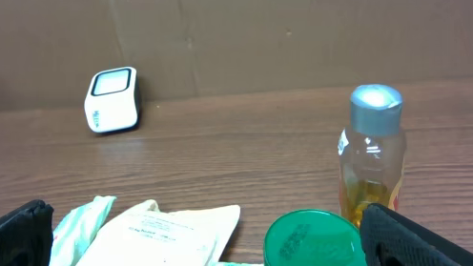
**Shift the hand to face the green packet at (80, 224): how much over and up or down, in inches?**
left: 5.2 in, down: 6.5 in

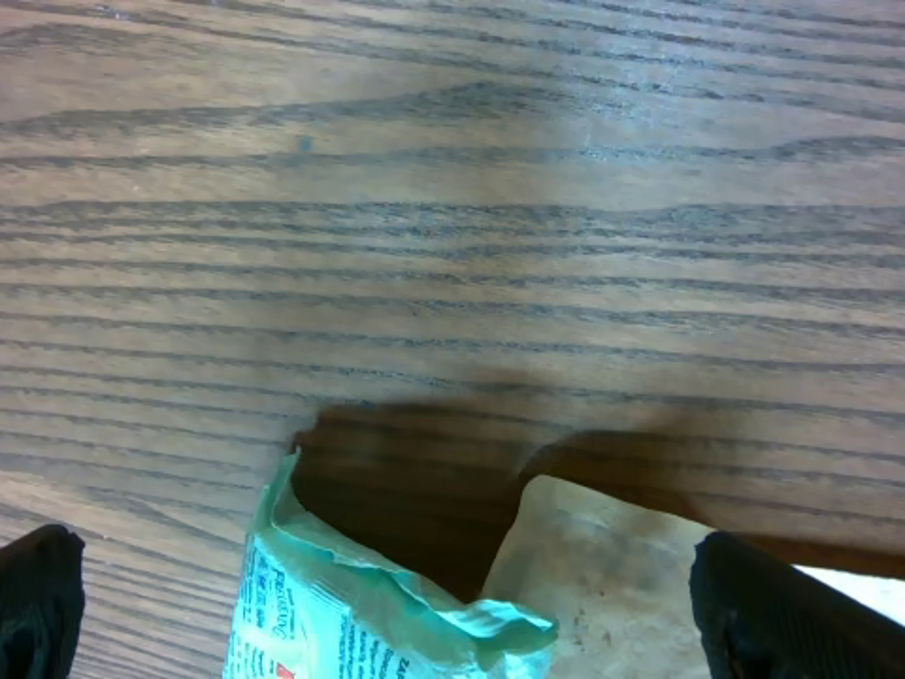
**Shift the hand to face the green packet at (340, 615): how much over and up or down, in inches?**
left: 0.5 in, down: 1.2 in

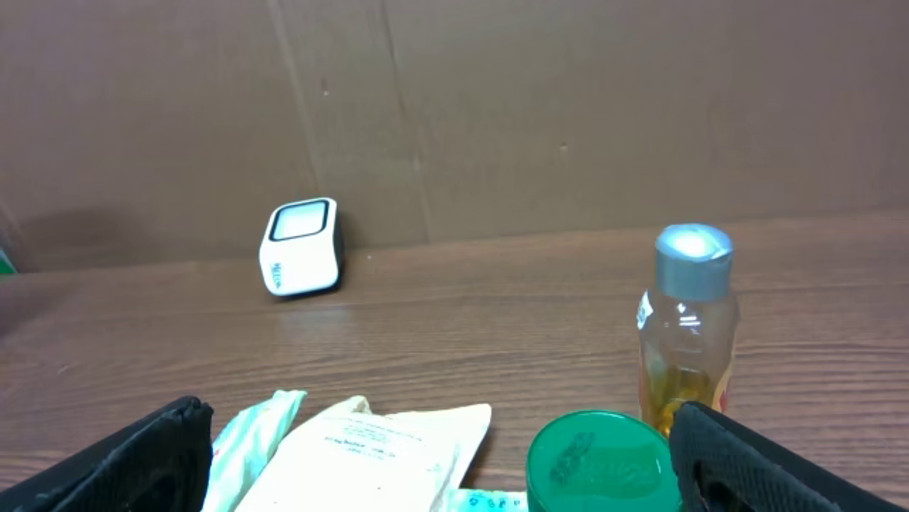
**Shift the hand to face the green packet at (245, 447): how much over and up or down, in inches?**
left: 5.3 in, down: 6.6 in

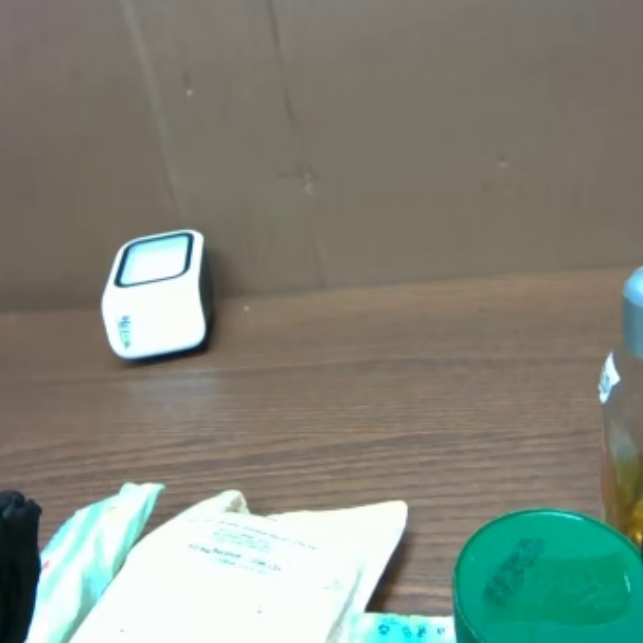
**Shift the hand to face the green packet at (83, 557): how much over and up or down, in inches?**
left: 5.3 in, down: 6.6 in

